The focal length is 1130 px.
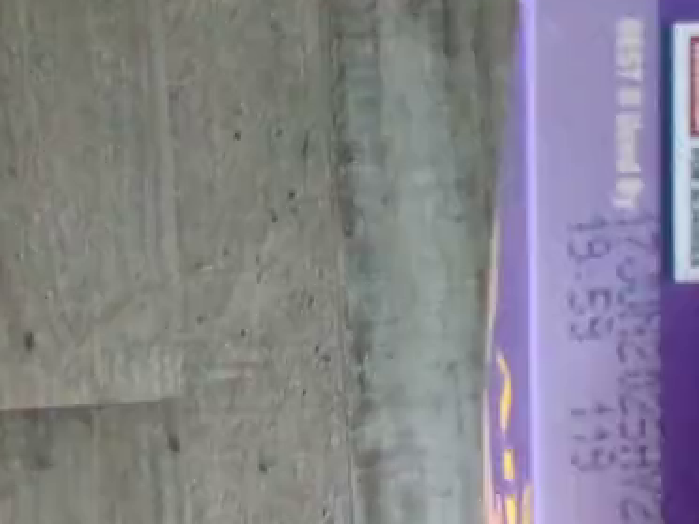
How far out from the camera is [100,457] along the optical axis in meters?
0.404

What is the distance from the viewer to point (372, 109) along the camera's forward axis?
1.345ft

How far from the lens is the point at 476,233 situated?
407 mm

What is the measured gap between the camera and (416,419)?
403 mm

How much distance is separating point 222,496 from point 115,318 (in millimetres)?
74

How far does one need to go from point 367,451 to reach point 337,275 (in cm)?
6.4

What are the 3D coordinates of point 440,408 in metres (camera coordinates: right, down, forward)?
(0.033, 0.053, 0.403)

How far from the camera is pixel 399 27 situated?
0.411 meters

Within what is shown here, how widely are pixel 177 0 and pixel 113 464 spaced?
0.166 meters

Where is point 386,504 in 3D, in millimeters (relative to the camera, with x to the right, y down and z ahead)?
(13, 87, 401)

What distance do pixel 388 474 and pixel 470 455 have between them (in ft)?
0.100

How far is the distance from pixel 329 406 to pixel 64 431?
93 mm

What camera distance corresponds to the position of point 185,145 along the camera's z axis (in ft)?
1.346

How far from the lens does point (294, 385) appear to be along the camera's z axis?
15.91 inches

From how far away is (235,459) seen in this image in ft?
1.322

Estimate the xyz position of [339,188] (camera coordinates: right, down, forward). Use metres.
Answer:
(-0.004, -0.026, 0.409)

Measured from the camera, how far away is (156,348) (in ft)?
1.331

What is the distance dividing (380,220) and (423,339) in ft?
0.149
